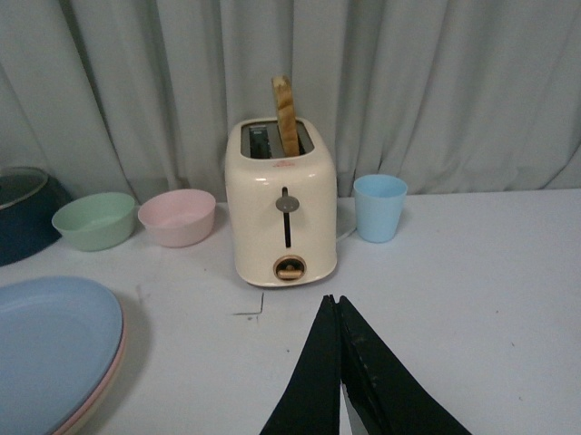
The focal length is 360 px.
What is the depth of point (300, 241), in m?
0.413
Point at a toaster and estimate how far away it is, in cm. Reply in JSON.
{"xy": [281, 195], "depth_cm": 38.5}
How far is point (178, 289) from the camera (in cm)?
46.7
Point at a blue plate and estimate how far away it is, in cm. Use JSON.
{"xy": [61, 322], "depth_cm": 41.3}
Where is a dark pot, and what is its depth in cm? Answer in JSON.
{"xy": [31, 195], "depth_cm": 51.8}
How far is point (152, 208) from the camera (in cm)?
58.5
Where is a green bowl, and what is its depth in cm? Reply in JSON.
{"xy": [103, 227], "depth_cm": 52.3}
